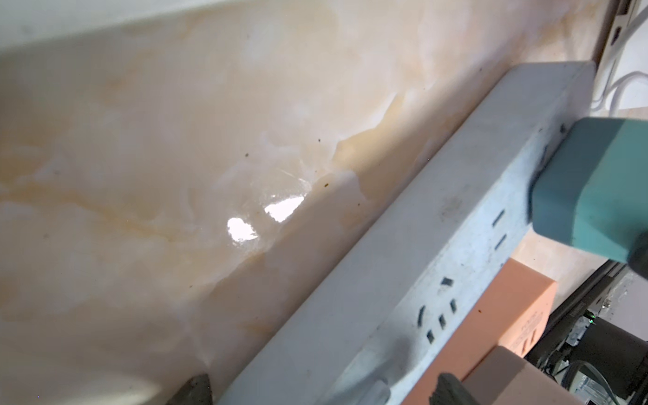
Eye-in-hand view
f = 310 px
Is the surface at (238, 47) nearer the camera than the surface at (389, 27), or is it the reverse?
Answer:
surface at (238, 47)
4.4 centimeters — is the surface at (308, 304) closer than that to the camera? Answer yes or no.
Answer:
no
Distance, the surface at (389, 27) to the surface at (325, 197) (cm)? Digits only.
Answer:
4.8
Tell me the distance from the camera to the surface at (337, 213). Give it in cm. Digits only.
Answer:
10.2
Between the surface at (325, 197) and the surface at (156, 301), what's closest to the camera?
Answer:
surface at (156, 301)
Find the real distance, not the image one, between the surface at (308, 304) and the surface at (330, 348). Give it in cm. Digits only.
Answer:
1.6
